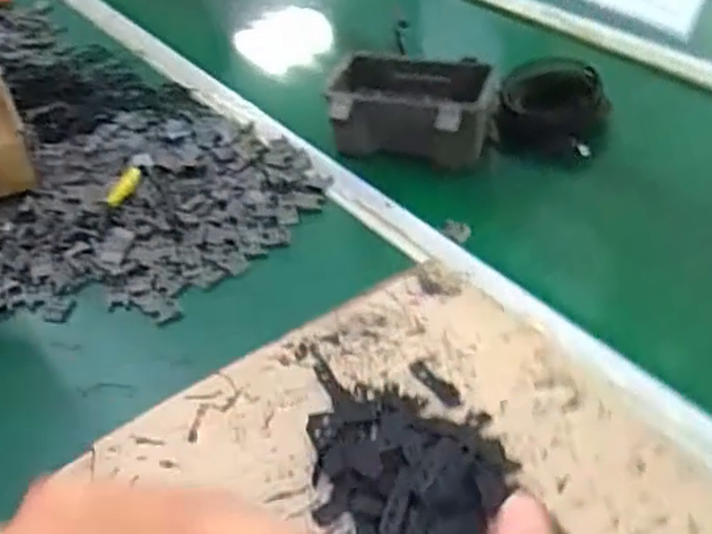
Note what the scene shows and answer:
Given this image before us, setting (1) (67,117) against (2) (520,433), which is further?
(1) (67,117)

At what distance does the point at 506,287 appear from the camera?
665mm

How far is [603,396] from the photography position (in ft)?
1.854

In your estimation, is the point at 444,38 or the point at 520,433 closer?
the point at 520,433

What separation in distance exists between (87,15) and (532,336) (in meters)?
1.080

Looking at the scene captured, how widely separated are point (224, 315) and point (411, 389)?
0.679 feet

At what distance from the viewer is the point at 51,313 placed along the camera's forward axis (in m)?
0.718

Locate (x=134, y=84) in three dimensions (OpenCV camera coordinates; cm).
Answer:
(-31.4, -25.9, 108.2)

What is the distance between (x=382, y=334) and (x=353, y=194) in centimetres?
21.0

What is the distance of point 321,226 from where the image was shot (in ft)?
2.538

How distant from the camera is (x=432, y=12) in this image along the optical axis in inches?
48.99

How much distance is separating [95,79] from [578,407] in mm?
864

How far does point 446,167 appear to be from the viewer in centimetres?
84.3

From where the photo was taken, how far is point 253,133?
91.1 centimetres

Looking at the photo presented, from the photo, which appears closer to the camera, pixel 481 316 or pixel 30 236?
pixel 481 316

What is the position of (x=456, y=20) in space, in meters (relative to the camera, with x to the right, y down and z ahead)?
(0.161, -0.398, 1.233)

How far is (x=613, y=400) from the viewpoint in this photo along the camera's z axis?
0.562 metres

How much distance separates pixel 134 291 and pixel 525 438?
1.254 feet

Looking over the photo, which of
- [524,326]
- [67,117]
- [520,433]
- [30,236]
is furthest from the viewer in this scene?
[67,117]

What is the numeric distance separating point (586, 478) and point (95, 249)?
19.98 inches

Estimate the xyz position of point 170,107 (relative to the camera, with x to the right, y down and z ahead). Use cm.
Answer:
(-24.5, -21.1, 100.5)

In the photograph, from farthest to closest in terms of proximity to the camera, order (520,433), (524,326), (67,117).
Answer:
(67,117) > (524,326) > (520,433)

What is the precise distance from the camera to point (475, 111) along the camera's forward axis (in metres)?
0.770
